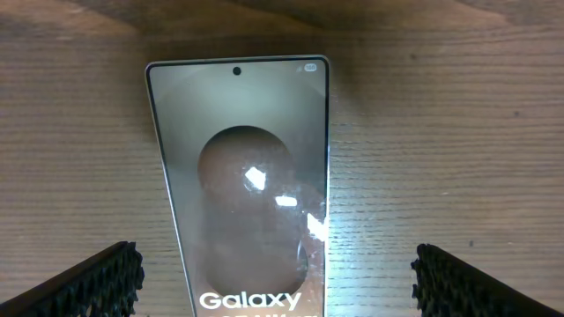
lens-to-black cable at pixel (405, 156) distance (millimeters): Black cable not found
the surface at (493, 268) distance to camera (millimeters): 175
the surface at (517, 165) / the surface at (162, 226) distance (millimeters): 193
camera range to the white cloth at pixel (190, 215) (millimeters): Can't see any white cloth
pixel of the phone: (278, 295)
